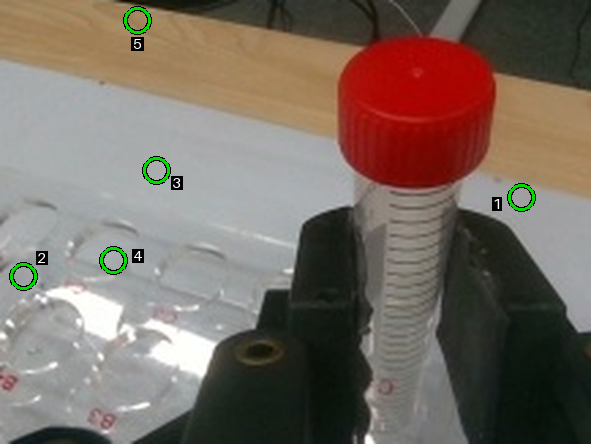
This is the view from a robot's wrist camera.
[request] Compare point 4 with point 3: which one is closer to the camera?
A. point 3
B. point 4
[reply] B
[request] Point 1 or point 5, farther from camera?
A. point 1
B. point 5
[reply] B
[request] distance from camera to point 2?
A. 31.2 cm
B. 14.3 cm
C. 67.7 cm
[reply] B
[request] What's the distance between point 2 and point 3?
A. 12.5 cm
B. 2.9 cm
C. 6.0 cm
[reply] A
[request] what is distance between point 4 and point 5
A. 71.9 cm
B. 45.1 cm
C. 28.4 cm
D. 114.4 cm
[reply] C
